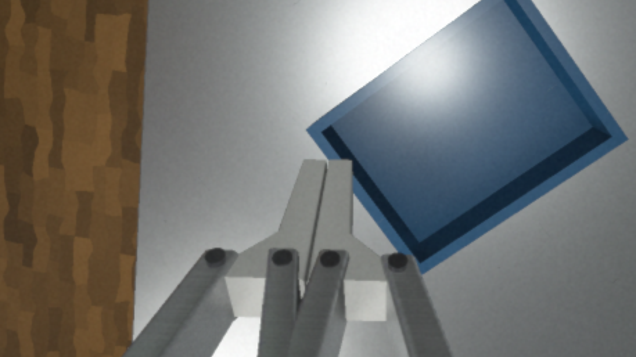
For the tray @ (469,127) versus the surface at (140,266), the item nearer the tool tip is the tray @ (469,127).
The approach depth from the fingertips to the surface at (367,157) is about 170 millimeters.
